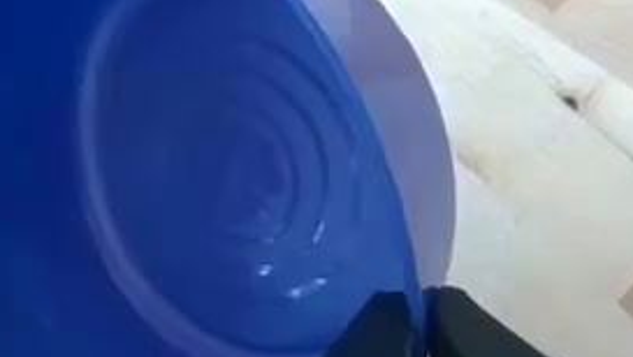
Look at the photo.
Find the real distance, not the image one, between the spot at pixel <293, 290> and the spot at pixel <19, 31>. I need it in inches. 3 in
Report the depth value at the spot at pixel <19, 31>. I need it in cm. 16 cm
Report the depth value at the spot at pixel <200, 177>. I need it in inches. 6 in
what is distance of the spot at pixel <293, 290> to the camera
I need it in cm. 15 cm
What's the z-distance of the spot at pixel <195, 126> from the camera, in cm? 16 cm
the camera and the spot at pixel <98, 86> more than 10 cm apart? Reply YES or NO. YES
